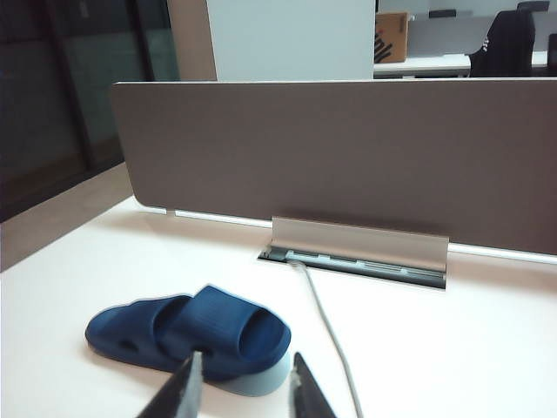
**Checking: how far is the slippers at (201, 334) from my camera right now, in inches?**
20.3 inches.

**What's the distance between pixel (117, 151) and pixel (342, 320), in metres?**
About 3.632 metres.

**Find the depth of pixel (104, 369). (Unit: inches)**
Approximately 23.2 inches.

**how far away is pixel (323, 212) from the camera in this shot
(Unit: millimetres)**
Somewhere near 874 millimetres.

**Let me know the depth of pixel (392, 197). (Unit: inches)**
Roughly 31.4 inches from the viewpoint.

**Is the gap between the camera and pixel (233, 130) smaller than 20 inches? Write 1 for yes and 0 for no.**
0

